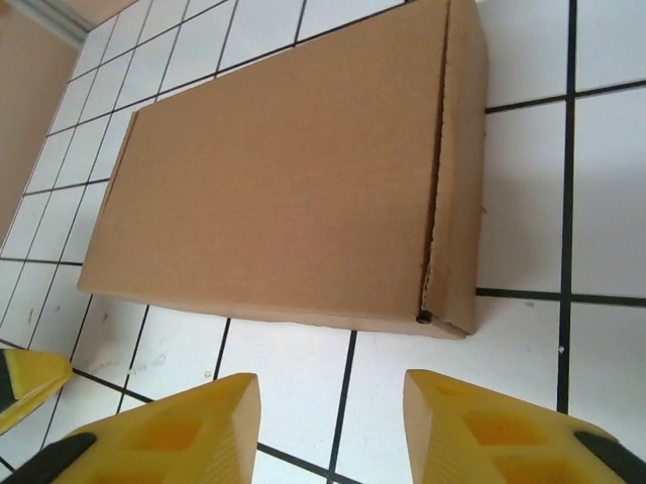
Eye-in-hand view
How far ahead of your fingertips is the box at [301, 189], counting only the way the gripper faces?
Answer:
roughly 4.9 in
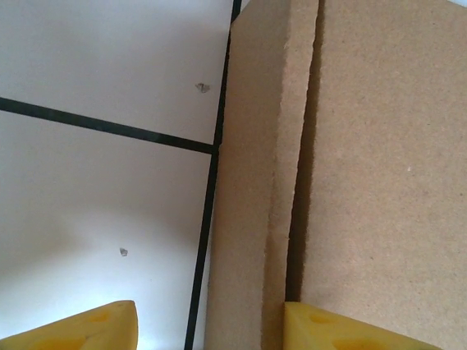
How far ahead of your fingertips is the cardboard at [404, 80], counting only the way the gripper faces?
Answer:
roughly 1.6 in
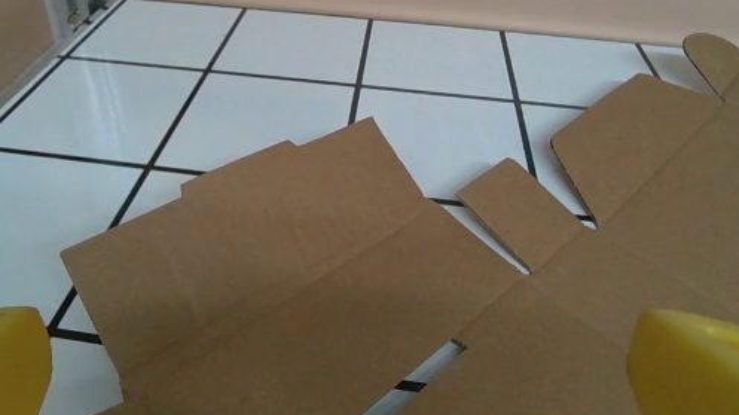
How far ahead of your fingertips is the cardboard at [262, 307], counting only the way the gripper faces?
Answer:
roughly 4.3 in
